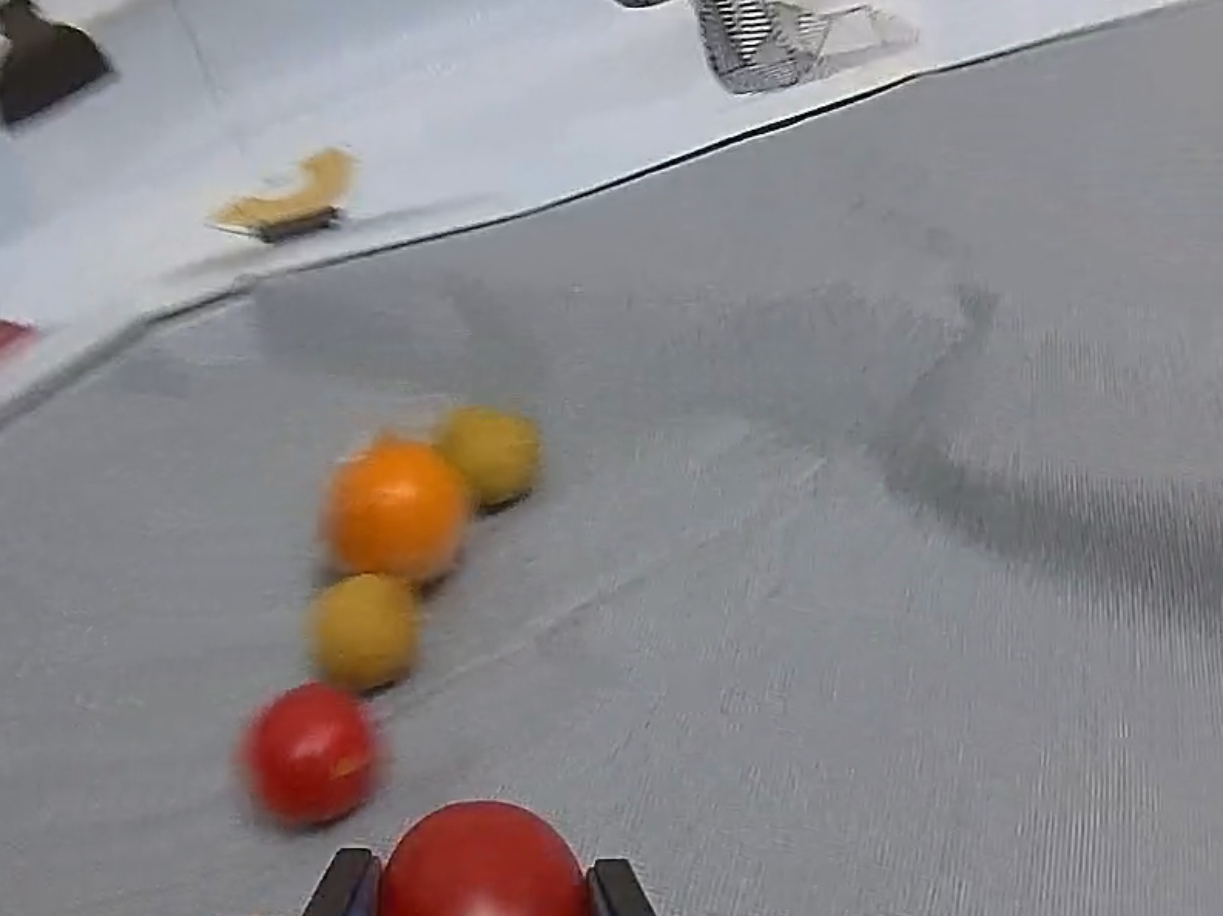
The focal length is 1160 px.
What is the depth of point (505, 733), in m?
0.242
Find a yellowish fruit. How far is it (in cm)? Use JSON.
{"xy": [363, 625], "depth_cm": 26.1}
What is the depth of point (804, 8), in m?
0.478
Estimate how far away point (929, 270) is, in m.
0.318
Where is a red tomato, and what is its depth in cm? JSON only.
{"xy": [304, 757], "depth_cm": 23.2}
